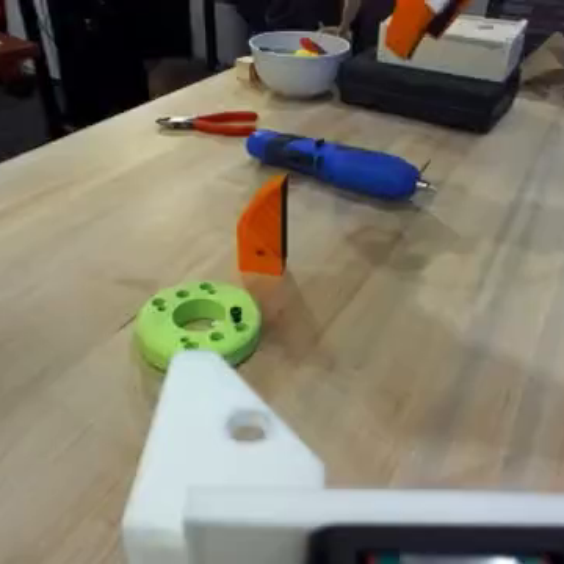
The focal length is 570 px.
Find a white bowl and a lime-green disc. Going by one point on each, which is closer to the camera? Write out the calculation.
White bowl: at (298, 77), depth ≈ 82.5 cm
Lime-green disc: at (201, 315), depth ≈ 43.3 cm
Compare the depths: 43.3 < 82.5
Closer: lime-green disc
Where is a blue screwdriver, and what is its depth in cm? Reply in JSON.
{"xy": [372, 173], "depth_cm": 58.9}
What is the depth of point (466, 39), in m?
0.76
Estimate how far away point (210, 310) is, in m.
0.43
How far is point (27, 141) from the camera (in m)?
2.96
